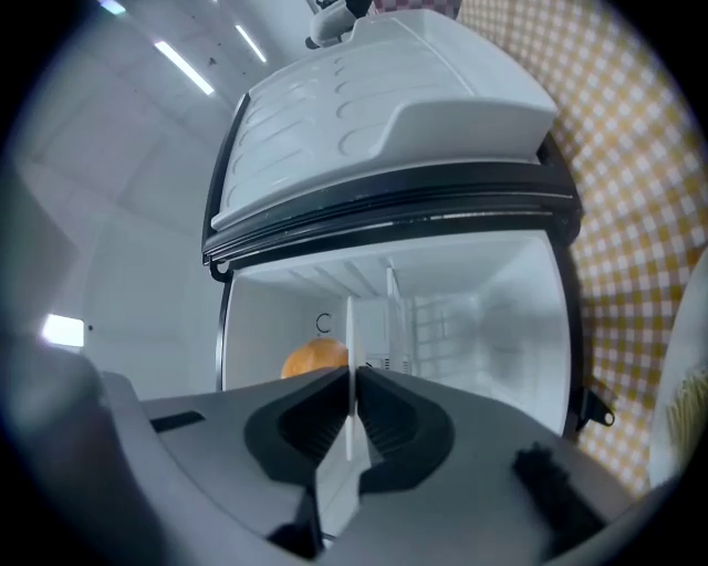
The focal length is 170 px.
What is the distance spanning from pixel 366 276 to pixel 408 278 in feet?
0.190

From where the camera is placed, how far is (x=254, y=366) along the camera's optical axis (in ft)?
0.749

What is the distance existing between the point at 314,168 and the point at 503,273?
26.4 centimetres

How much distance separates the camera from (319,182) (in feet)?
0.428

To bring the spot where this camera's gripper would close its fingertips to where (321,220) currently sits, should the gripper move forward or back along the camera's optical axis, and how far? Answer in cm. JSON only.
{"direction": "forward", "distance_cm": 3.0}

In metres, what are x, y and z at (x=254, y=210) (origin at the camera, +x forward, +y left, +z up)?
(0.154, 0.108, 0.078)

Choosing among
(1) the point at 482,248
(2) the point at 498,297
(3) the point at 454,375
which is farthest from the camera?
(3) the point at 454,375

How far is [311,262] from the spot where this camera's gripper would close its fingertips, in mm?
118

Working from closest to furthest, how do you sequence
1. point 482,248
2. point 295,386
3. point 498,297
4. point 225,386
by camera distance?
point 295,386 < point 482,248 < point 225,386 < point 498,297

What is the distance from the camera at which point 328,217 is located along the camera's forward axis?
13.4 cm

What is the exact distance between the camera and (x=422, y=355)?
0.299 meters

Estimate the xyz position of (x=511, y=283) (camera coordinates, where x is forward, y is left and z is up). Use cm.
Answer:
(18.1, -21.3, 0.0)

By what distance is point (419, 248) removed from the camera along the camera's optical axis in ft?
0.506

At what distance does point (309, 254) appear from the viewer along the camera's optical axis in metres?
0.187

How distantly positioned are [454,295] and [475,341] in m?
0.098

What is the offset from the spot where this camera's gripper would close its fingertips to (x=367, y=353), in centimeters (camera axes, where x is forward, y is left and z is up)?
(21.9, -3.0, -9.0)

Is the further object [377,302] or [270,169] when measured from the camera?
[377,302]

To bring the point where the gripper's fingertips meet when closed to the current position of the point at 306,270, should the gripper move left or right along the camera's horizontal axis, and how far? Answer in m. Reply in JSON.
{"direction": "left", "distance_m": 0.054}

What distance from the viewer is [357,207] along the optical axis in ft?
0.410

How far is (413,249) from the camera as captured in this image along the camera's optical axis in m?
0.156

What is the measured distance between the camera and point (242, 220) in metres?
0.158

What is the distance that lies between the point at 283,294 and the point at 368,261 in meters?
0.202

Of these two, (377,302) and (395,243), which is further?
(377,302)

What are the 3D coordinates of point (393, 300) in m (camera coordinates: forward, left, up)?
(0.182, -0.041, -0.019)

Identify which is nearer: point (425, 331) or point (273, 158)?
point (273, 158)

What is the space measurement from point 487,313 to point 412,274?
181 mm

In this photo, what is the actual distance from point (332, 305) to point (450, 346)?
26.1cm
